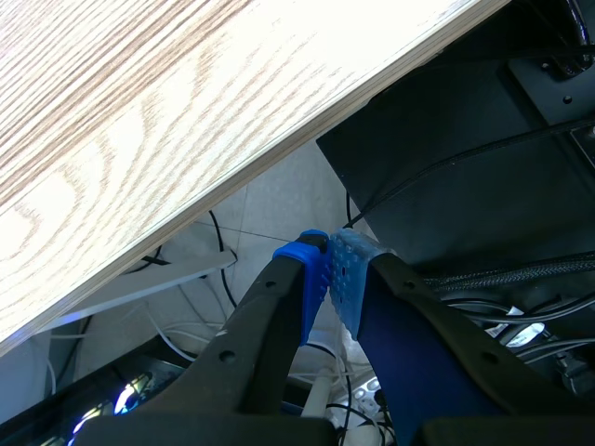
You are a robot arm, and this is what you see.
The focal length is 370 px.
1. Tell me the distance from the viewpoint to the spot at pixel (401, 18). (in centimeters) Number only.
9
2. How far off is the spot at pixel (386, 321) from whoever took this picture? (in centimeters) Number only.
9
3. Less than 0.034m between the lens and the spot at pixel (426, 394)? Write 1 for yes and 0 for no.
0
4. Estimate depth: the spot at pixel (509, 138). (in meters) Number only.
0.28
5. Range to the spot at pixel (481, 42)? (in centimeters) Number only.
28
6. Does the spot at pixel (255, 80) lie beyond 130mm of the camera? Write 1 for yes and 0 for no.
0
